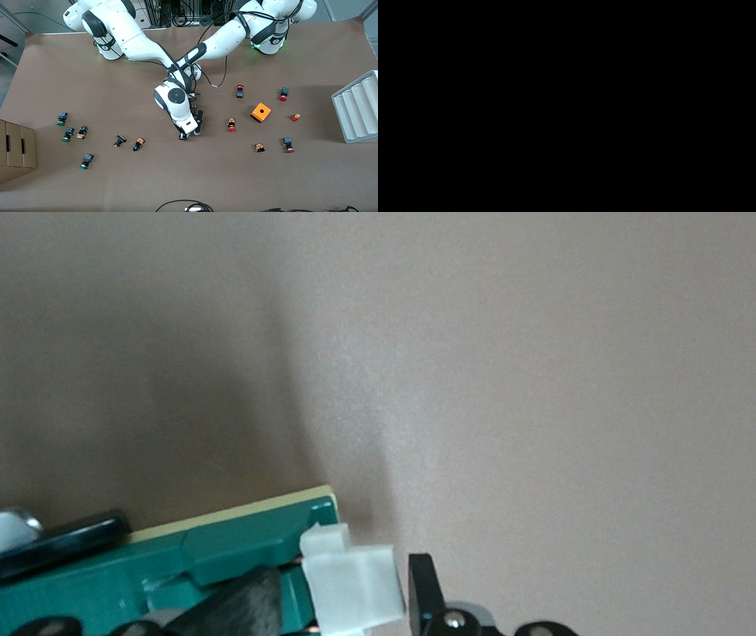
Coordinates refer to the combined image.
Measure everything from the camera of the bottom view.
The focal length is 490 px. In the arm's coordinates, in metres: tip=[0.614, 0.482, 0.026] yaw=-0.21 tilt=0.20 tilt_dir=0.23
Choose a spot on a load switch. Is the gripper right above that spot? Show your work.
Load switch: pixel (216, 550)
Spot straight below the gripper: (338, 589)
Error right in the image ≈ -0.038 m
Error up in the image ≈ 0.019 m
Image right, in the arm's axes = (cos(yaw), sin(yaw)) = (cos(-0.21), sin(-0.21)) = (0.978, -0.208)
Image up, in the arm's axes = (-sin(yaw), cos(yaw)) = (0.208, 0.978)
Move = error right · image right + error up · image up = -0.038 · (0.978, -0.208) + 0.019 · (0.208, 0.978) = (-0.033, 0.026) m
Target = tip + move = (0.614, 0.482) + (-0.033, 0.026) = (0.581, 0.508) m
Distance to move = √((-0.033)² + 0.026²) = 0.042 m
Lined up (within 0.02 m)? 0.042 ≥ 0.02, so no
